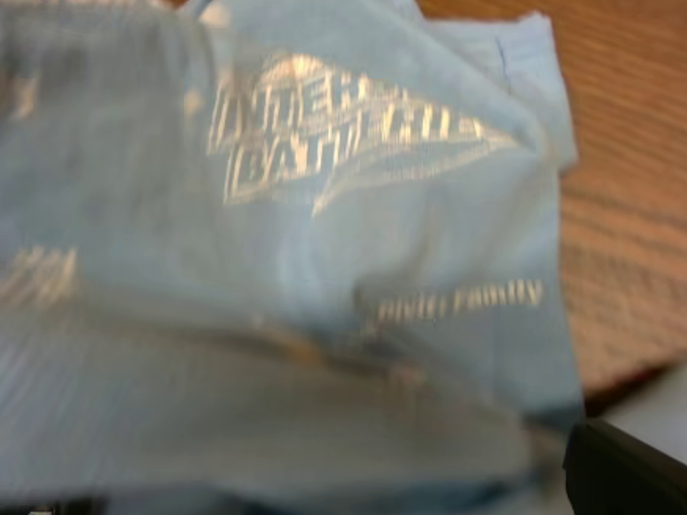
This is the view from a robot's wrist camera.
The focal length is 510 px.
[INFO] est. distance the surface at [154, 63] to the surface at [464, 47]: 5.0 in.
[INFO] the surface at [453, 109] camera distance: 7.8 in.
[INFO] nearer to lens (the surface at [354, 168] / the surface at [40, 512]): The surface at [40, 512].
